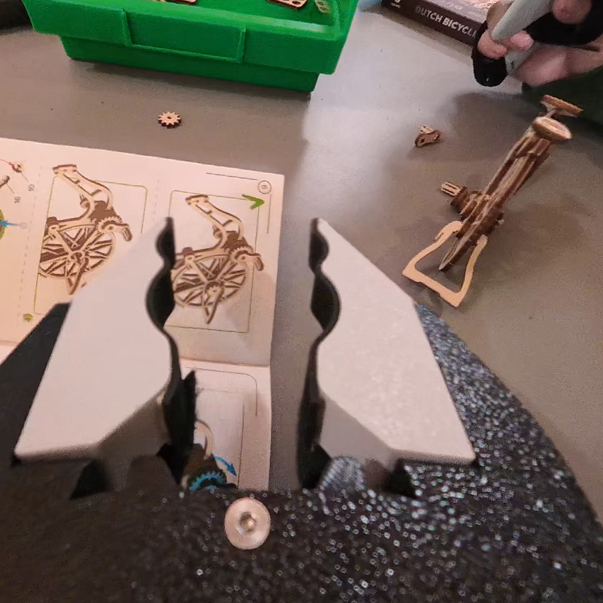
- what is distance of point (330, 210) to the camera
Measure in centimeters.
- 22.3 centimeters.
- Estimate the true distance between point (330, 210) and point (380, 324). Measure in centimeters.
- 14.4 centimeters.
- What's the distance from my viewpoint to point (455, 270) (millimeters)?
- 222 millimeters.
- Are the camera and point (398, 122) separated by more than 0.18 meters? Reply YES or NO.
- YES.
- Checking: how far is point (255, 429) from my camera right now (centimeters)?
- 15.4 centimeters.
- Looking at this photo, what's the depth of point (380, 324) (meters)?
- 0.092 meters.
